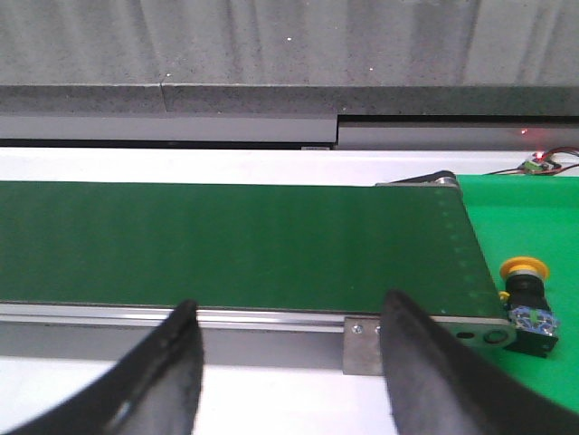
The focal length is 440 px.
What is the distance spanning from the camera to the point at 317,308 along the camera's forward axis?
0.316m

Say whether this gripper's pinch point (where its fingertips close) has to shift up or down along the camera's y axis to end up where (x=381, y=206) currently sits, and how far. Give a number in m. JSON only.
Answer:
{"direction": "up", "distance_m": 0.034}

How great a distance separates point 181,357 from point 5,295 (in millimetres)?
301

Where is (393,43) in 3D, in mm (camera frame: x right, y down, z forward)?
(143, -236, 638)

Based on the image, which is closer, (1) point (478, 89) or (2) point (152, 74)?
(1) point (478, 89)

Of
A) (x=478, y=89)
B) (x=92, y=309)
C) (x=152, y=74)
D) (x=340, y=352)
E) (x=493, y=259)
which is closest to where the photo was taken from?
(x=92, y=309)

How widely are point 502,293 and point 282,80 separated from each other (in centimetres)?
34.8

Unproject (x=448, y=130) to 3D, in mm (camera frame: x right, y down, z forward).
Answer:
(203, -102, 581)

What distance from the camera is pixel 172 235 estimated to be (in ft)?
1.257

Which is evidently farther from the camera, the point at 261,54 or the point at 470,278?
the point at 261,54

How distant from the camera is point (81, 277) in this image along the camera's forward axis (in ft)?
1.151

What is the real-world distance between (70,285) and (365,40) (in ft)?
1.673

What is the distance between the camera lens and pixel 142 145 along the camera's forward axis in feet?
2.031

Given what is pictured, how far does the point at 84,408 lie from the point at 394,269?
0.295 metres

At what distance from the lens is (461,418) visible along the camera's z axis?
8.1cm

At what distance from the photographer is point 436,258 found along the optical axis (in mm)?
350

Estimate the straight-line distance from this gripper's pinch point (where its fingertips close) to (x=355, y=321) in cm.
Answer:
20.5

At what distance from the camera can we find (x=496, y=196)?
0.486 m

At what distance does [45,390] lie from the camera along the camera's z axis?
351 mm

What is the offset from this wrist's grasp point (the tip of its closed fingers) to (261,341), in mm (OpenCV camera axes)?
(-28, 82, 261)

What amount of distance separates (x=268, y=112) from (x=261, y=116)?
14 millimetres

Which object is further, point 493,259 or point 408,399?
point 493,259

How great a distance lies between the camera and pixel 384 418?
325 millimetres

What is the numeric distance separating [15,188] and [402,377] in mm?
450

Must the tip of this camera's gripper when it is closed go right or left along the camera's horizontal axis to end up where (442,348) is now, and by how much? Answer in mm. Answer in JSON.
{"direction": "right", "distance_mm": 29}

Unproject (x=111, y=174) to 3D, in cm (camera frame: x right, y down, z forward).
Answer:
(-23.3, -4.3, 57.3)

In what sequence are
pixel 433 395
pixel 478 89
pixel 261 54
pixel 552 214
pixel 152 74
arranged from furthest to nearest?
pixel 261 54, pixel 152 74, pixel 478 89, pixel 552 214, pixel 433 395
